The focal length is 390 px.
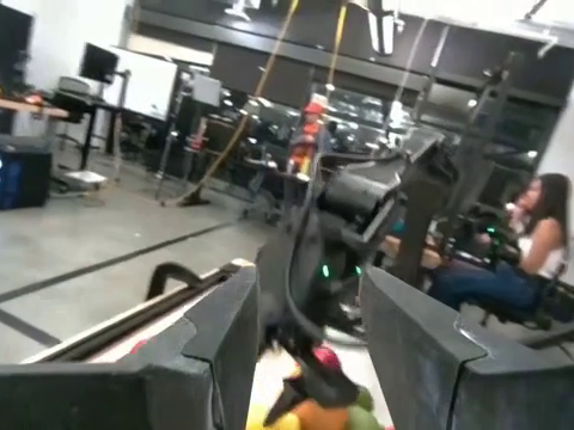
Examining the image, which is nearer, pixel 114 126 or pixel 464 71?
pixel 464 71

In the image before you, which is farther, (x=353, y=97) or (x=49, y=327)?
(x=353, y=97)

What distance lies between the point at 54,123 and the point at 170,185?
1.389 metres

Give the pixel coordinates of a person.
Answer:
[542,245]

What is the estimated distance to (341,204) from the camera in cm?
38.0

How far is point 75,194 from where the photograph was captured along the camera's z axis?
3.705 meters

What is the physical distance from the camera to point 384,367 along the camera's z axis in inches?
3.46

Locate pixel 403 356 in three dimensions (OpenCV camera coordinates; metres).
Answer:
(0.023, 0.029, 0.078)

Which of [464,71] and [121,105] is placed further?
[464,71]

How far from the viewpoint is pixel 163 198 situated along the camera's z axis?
4.360m

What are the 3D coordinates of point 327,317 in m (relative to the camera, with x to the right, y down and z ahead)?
(0.036, 0.094, 0.356)

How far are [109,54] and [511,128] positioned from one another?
13.391 feet

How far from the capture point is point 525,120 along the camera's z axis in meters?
4.084

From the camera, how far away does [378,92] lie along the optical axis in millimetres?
4326

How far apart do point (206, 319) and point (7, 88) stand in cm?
383.5

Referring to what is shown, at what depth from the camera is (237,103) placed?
430.2 centimetres

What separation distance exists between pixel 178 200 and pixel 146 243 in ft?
4.733

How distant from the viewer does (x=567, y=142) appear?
12.691 feet
